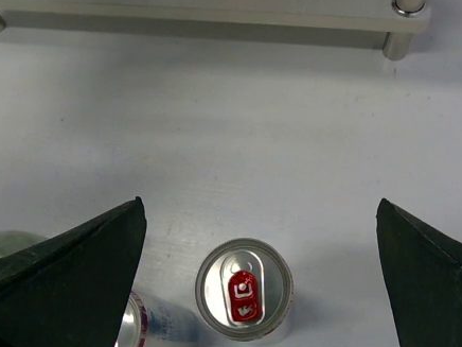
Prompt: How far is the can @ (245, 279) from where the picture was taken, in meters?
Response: 0.22 m

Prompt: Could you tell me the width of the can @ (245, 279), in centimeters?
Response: 5 cm

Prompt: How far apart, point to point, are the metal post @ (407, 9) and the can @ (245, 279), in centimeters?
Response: 28 cm

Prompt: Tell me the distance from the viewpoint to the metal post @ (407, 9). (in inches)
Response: 15 in

